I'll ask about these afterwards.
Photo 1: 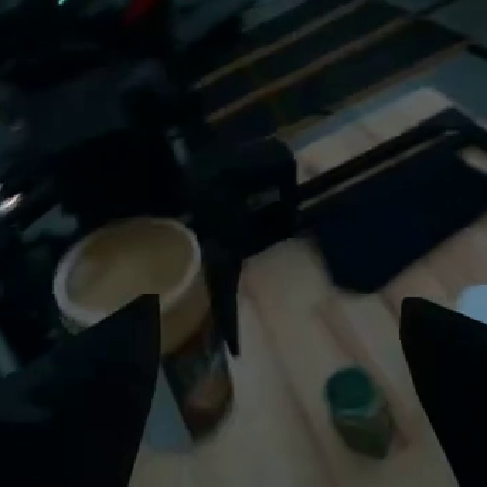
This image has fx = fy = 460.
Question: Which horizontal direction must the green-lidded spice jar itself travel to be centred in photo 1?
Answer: Left

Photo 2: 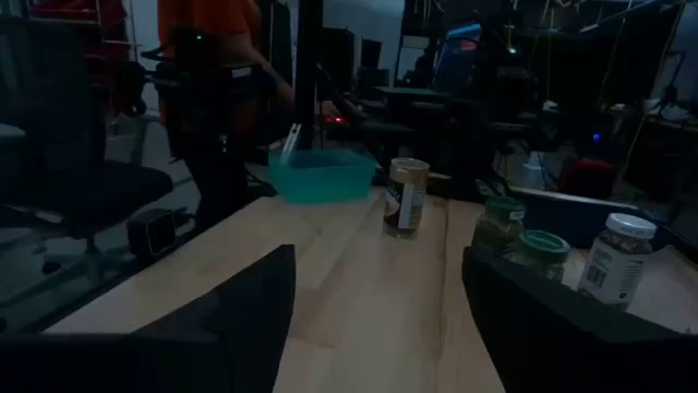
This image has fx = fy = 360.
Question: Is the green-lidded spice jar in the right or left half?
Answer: Right

